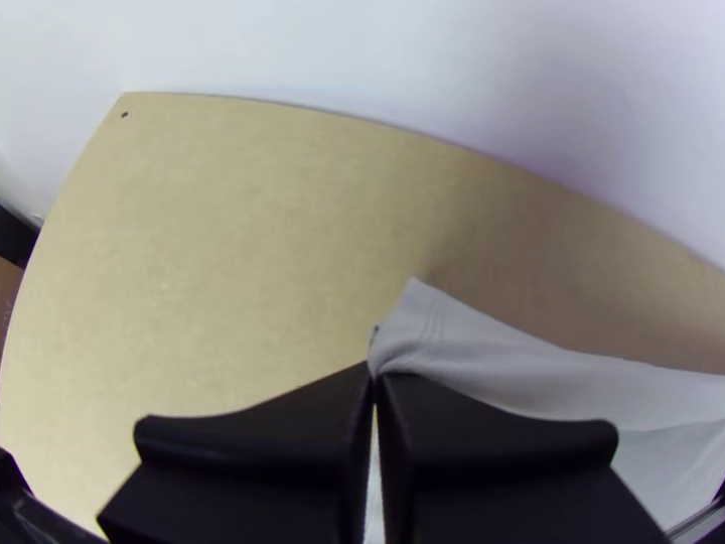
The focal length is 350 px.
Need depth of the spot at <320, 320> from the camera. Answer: 0.186 m.
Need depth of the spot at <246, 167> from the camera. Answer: 0.212 m.
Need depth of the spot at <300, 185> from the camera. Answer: 0.212 m.
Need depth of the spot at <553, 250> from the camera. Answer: 0.219 m.
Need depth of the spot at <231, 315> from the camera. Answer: 0.181 m.
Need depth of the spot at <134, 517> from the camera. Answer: 0.027 m.
